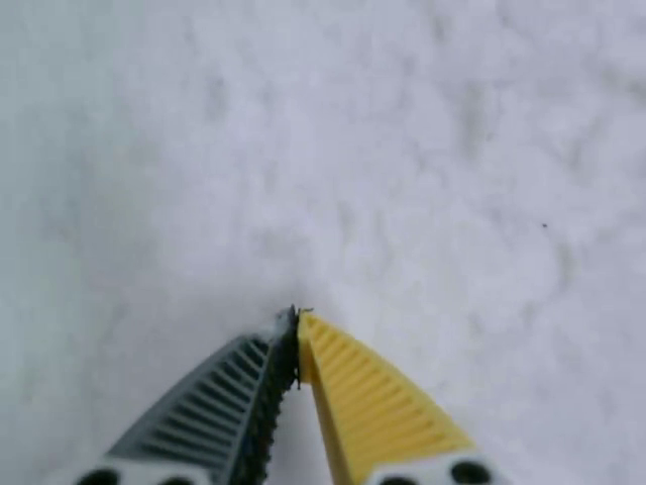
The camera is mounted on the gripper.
Work out how far the spot at (82,230) is from the camera's viewpoint. In millimetres, please.
Answer: 164 millimetres
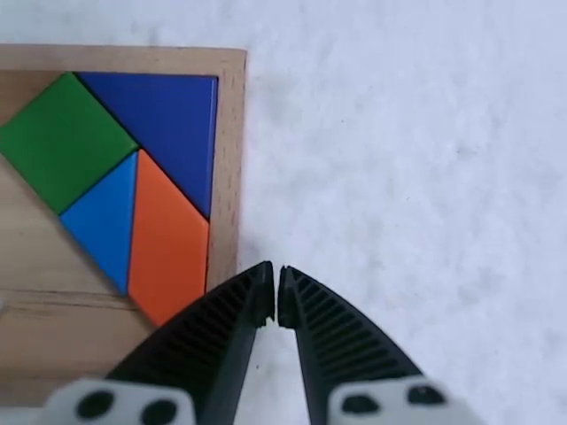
Work out how far the spot at (233,131) is from the camera's viewpoint. In millimetres, please.
Answer: 146 millimetres
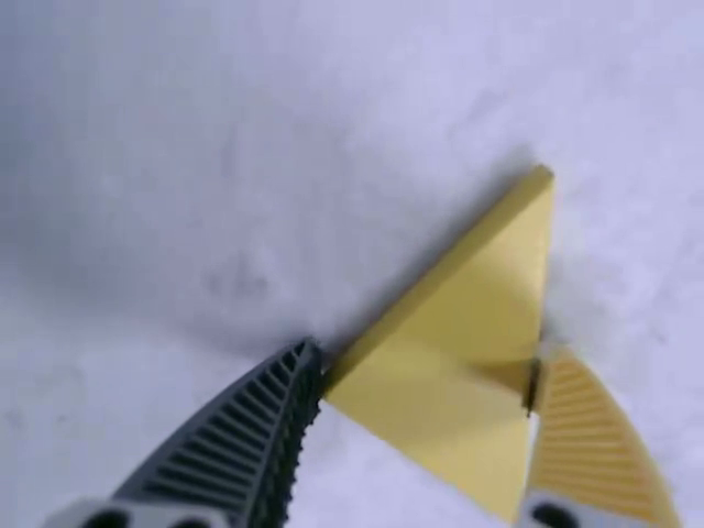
Work out how far the spot at (3,83) is from the camera's viewpoint. In millimetres, please.
Answer: 91 millimetres
